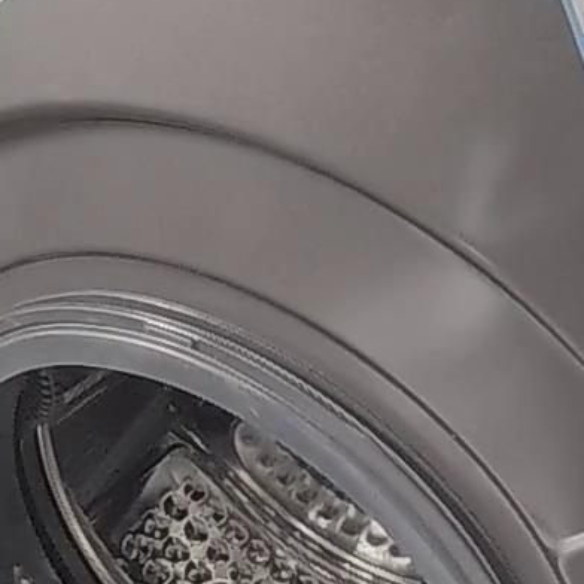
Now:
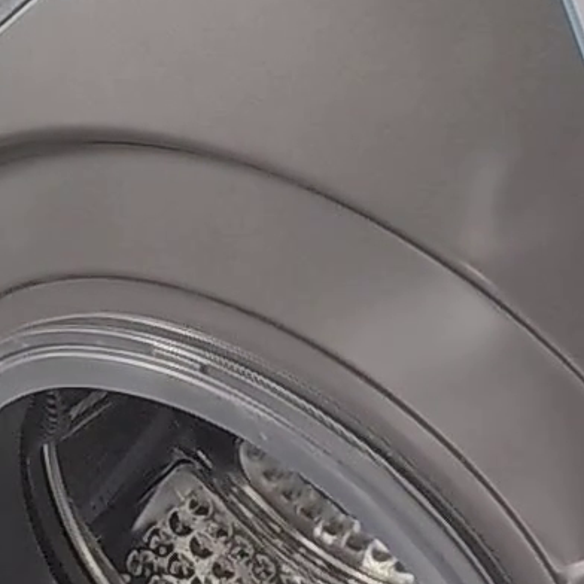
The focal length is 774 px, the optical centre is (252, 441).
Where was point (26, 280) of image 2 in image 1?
[18, 259]
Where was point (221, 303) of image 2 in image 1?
[212, 278]
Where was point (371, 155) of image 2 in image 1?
[361, 128]
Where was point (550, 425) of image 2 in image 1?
[540, 398]
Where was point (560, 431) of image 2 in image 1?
[551, 404]
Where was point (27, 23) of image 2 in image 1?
out of view
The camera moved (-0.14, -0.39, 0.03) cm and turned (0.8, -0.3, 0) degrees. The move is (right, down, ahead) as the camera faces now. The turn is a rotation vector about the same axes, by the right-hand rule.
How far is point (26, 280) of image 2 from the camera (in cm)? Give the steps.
Match in image 1: (18, 259)
Lens distortion: too large to triangulate
Depth ≈ 27.2 cm
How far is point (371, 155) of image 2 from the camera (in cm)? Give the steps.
Match in image 1: (361, 128)
Lens distortion: too large to triangulate
Depth ≈ 17.3 cm
